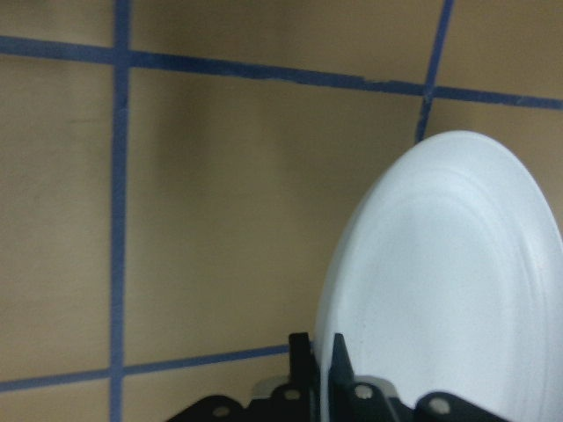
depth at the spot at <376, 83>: 31.8 centimeters
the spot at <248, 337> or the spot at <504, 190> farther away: the spot at <248, 337>
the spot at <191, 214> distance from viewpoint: 30.5 centimeters
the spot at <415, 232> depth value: 20.6 centimeters
